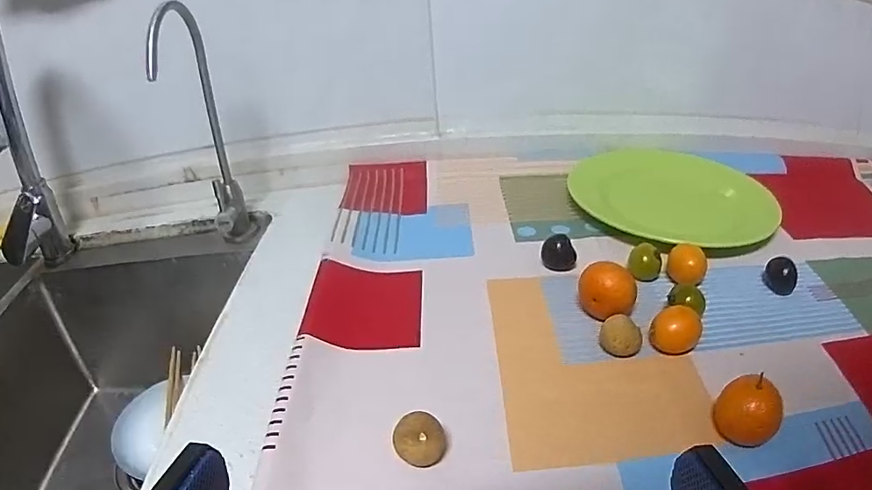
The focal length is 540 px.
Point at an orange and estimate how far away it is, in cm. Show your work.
Pixel: (604, 287)
Opposite edges: (578, 290), (636, 290)
Size in pixels = 636 - 578 = 58 px
Physical size ~ 4.0 cm
Distance from the camera = focal length * physical size / size in pixels = 540 * 4.0 / 58 = 37.2 cm
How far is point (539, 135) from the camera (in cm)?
57.7
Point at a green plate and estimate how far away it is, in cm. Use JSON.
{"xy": [663, 196], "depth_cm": 51.2}
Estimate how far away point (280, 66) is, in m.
0.54
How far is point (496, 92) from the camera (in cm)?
56.3
